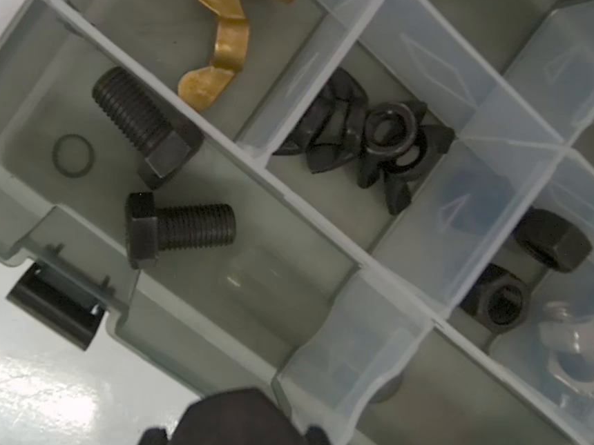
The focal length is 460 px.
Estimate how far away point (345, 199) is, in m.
0.20
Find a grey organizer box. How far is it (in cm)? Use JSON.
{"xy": [315, 313], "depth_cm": 20.2}
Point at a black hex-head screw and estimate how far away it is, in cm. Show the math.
Pixel: (181, 227)
Edge pixels: (126, 230), (235, 230)
Apparent size = 235 − 126 = 109 px
Actual size ≈ 4.1 cm
Depth = focal length × actual size / apparent size = 460 × 4.1 / 109 = 17.3 cm
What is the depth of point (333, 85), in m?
0.18
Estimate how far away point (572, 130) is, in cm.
14.4
